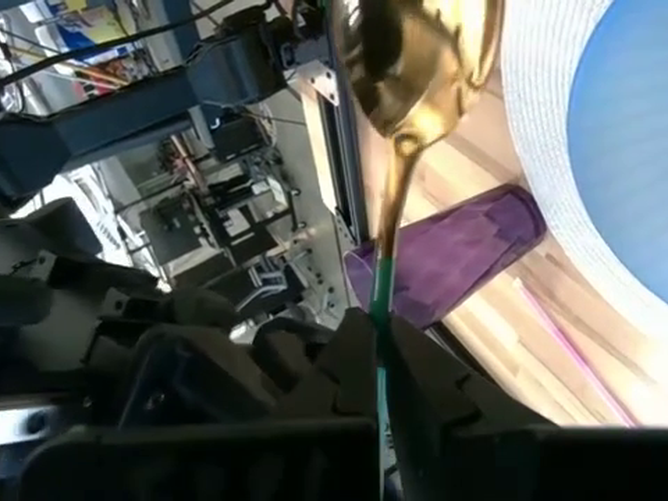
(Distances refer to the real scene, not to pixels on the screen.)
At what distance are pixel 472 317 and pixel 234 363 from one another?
1.637ft

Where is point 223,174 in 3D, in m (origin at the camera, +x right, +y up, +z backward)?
(-1.176, 0.805, -4.838)

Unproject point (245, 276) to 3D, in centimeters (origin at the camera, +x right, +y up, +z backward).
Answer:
(-108.0, -31.9, -555.7)

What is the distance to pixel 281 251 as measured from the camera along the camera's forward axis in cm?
563.0

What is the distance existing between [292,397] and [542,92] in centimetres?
31.7

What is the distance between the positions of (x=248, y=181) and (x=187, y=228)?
82.6cm

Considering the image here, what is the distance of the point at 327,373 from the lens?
0.07 metres

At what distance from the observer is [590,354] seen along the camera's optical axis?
0.40 metres

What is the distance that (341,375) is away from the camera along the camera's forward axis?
0.238 ft

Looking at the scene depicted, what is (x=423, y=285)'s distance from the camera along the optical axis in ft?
1.09

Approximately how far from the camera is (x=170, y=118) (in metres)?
0.50

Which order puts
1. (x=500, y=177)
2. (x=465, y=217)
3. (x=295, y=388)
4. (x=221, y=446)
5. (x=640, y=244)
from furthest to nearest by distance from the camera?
(x=500, y=177), (x=465, y=217), (x=640, y=244), (x=295, y=388), (x=221, y=446)

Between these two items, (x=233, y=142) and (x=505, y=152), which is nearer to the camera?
(x=505, y=152)

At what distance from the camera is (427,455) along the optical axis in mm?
68

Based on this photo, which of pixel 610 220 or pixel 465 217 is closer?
pixel 610 220

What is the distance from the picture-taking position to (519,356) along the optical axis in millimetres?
512

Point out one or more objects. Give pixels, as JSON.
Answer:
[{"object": "gold spoon", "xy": [423, 63]}]

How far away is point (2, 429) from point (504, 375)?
55.9 centimetres
